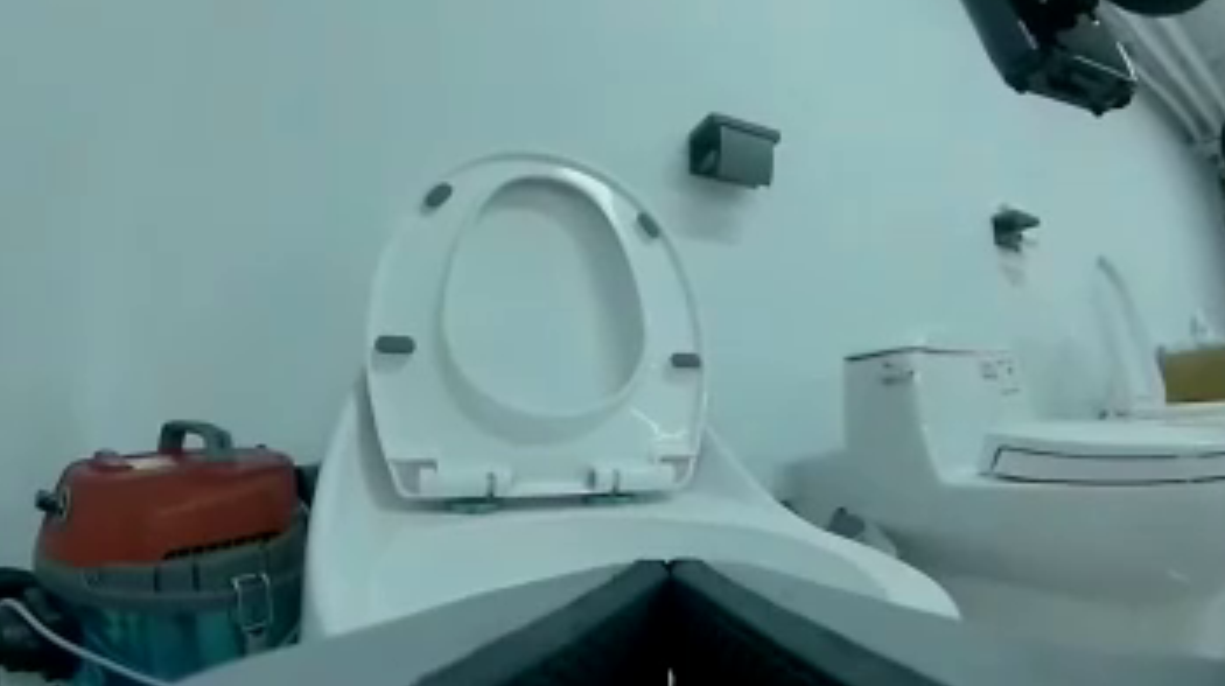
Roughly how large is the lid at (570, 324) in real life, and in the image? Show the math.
Real span ≈ 36.0 cm
Edge pixels: (368, 331), (696, 320)
Span in the image = √((696 - 368)² + (331 - 320)²) = 328 px
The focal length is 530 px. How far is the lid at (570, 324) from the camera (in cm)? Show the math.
Distance = focal length × real span / span in the image = 530 × 36.0 / 328 = 58.2 cm
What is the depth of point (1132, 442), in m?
0.516
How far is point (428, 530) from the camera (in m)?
0.423
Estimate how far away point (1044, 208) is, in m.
1.755
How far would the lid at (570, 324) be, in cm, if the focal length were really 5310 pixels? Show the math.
Distance = focal length × real span / span in the image = 5310 × 36.0 / 328 = 582.8 cm
